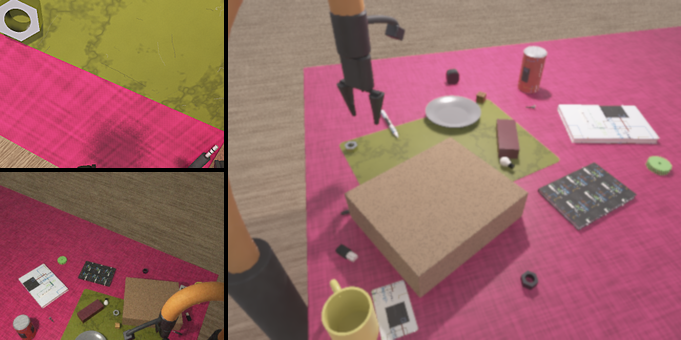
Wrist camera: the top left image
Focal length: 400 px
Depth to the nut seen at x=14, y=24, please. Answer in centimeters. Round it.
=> 26
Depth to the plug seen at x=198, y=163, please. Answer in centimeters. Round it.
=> 34
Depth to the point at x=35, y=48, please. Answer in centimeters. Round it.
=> 28
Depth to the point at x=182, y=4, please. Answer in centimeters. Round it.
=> 26
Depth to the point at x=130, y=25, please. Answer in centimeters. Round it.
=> 27
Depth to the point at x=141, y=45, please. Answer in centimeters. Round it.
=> 28
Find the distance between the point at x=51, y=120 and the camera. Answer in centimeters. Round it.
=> 32
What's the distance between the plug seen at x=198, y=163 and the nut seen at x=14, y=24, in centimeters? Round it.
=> 19
